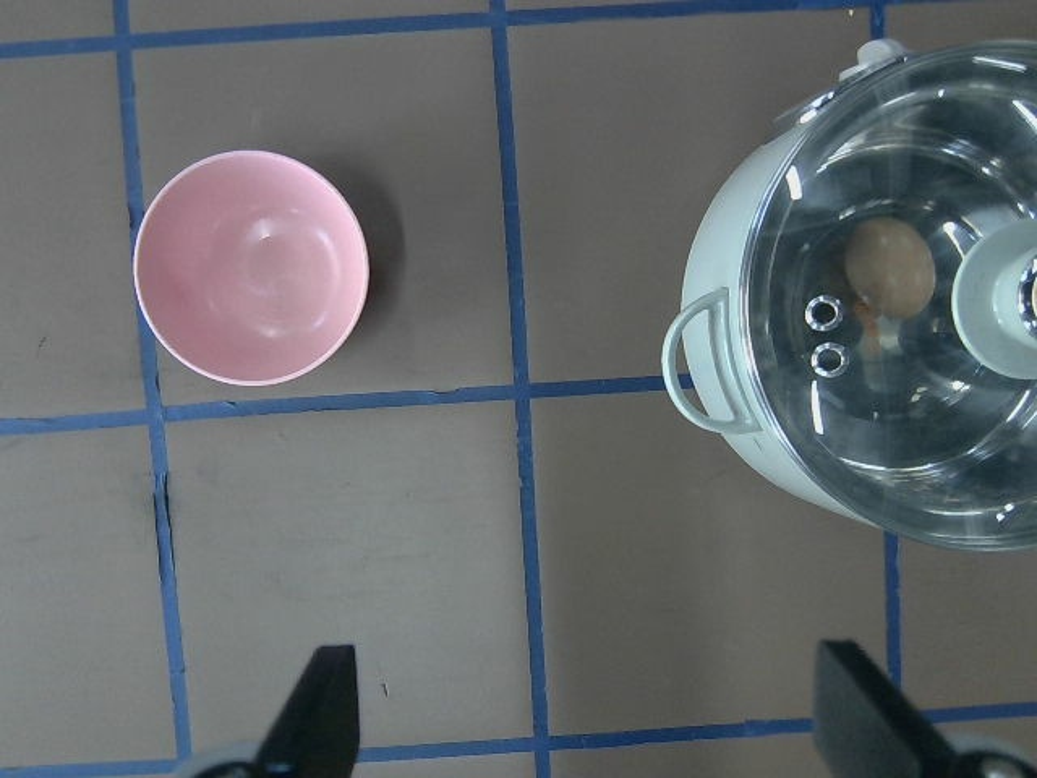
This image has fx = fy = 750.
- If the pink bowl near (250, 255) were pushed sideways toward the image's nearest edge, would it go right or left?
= left
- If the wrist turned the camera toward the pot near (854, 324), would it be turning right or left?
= right
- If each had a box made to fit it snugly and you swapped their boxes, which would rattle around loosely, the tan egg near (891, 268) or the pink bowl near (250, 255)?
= the tan egg
